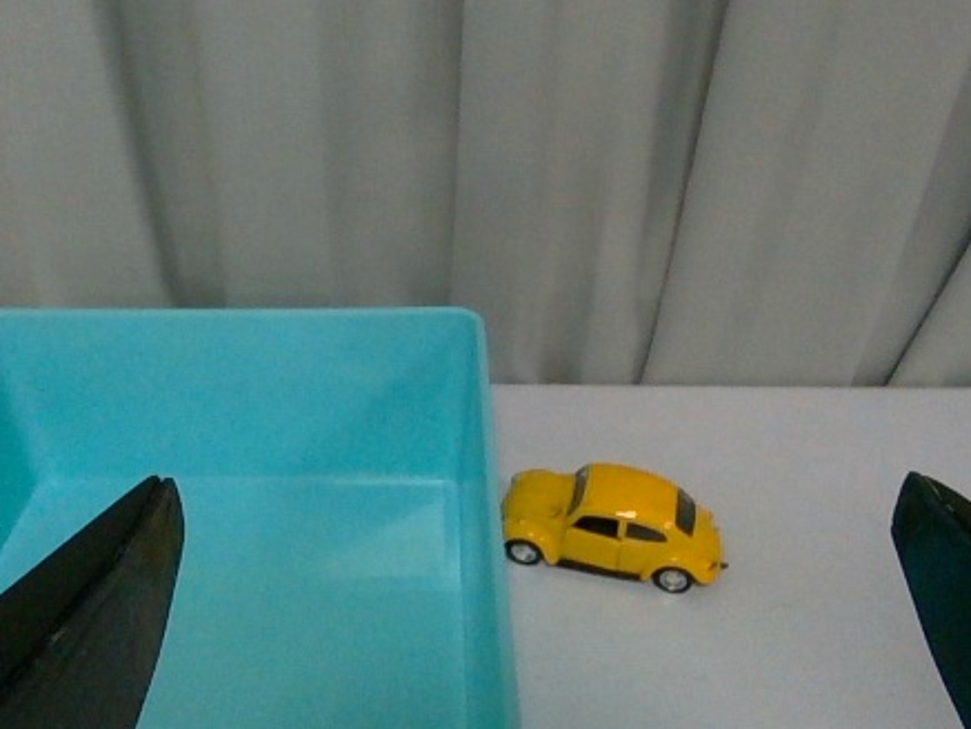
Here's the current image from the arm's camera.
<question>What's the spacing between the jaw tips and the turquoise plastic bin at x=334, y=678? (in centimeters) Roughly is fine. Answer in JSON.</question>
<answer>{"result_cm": 31}</answer>
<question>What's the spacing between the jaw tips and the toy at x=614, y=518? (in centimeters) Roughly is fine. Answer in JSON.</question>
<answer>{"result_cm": 32}</answer>
